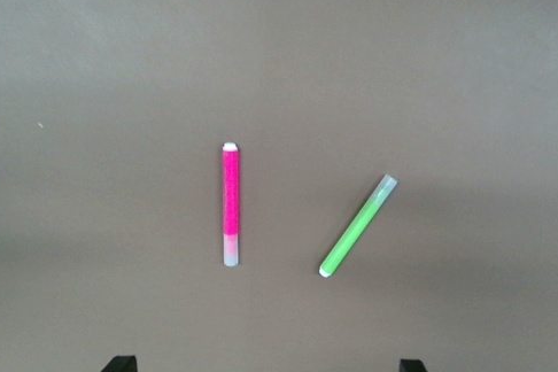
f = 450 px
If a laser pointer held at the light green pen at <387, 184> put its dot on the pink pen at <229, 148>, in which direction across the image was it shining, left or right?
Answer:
left
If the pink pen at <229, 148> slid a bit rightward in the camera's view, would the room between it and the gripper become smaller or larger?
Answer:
smaller
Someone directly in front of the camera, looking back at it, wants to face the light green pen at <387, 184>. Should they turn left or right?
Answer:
left
